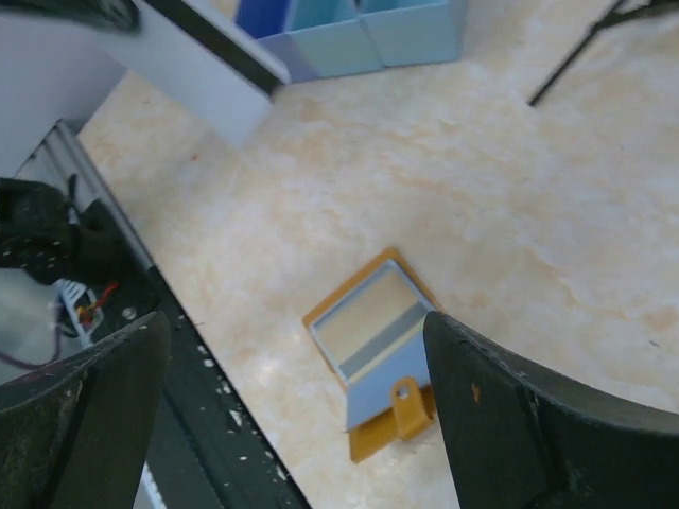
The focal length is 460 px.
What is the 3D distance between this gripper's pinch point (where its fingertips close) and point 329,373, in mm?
254

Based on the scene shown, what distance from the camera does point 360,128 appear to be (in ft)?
1.470

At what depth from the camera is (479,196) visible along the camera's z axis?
381mm

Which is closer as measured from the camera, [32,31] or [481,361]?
[481,361]

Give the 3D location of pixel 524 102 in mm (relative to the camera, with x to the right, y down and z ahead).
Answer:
(152, -125, 388)

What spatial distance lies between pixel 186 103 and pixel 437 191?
23.6 centimetres

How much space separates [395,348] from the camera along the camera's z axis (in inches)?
14.27

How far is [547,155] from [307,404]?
11.05 inches

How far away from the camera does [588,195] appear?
13.66 inches

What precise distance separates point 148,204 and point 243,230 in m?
0.158

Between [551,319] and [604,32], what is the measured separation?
23.6 cm

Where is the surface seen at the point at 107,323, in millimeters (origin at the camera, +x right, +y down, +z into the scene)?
(-268, 80, 511)

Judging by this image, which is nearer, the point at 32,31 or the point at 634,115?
the point at 634,115

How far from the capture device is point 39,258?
42.6 centimetres

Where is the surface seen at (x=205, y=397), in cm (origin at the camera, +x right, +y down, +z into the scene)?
(-12.9, 13.7, 43.1)

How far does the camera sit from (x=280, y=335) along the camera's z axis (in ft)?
1.376

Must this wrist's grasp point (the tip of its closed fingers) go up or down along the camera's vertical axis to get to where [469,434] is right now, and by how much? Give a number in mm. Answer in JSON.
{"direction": "down", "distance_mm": 21}

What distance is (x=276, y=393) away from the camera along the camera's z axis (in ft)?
1.328

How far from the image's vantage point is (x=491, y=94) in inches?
15.80

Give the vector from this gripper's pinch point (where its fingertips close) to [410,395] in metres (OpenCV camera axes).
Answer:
(0.058, 0.067, 0.143)

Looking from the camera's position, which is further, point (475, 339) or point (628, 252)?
point (628, 252)

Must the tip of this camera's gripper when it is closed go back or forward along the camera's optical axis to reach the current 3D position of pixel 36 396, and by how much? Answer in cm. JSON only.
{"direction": "back", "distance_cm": 7.3}

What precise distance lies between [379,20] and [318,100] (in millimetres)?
113

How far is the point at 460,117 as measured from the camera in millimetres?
408

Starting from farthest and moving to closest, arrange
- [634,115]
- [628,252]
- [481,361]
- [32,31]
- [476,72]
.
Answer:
[32,31] → [476,72] → [634,115] → [628,252] → [481,361]

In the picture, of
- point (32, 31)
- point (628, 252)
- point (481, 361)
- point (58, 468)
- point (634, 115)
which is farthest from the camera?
point (32, 31)
